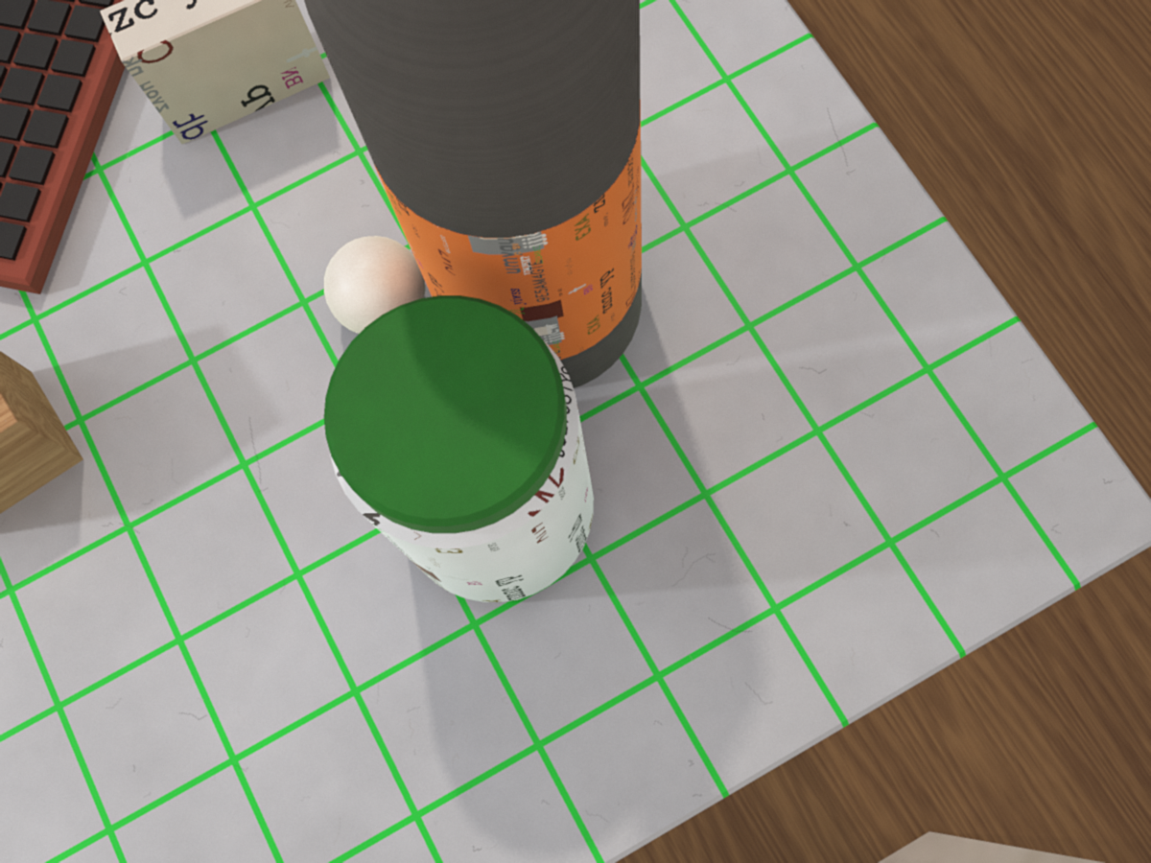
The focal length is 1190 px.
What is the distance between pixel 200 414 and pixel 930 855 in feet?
3.083

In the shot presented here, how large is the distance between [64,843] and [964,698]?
1.101 meters

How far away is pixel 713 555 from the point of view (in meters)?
0.493

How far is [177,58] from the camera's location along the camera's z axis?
0.509 meters

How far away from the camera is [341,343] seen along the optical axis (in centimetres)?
52.8

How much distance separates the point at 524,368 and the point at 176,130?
275 mm

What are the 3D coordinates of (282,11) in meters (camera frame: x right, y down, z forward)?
(-0.126, -0.180, 0.512)

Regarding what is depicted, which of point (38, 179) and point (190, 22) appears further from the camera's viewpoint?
point (38, 179)

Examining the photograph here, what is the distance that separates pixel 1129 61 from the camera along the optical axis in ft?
5.153

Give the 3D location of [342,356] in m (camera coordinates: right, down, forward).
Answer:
(-0.073, -0.024, 0.374)

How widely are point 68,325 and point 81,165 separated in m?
0.077

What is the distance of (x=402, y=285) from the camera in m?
0.496

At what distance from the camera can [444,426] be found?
0.364 m

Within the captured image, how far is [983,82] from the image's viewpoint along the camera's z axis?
1.574 meters

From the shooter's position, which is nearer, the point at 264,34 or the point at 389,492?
the point at 389,492

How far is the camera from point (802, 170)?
540 millimetres

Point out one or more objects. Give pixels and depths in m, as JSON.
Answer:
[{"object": "ball", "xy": [370, 280], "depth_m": 0.490}]

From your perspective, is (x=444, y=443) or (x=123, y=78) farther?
(x=123, y=78)
